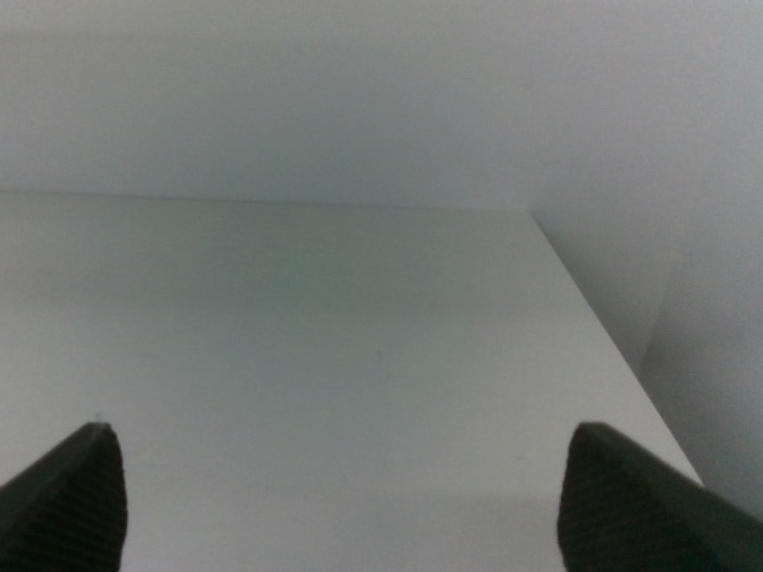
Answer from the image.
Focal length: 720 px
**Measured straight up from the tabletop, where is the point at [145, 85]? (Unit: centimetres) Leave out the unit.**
10.3

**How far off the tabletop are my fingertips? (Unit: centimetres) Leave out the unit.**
15.6

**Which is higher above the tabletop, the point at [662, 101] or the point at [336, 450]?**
point at [662, 101]

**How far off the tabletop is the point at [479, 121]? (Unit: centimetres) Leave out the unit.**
8.4

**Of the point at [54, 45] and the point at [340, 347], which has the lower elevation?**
point at [340, 347]

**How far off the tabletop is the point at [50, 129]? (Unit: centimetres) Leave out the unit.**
6.3

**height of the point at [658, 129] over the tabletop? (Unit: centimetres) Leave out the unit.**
8.4

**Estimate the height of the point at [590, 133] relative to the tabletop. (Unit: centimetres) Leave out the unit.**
7.8

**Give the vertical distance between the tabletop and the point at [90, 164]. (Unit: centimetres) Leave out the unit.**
3.3

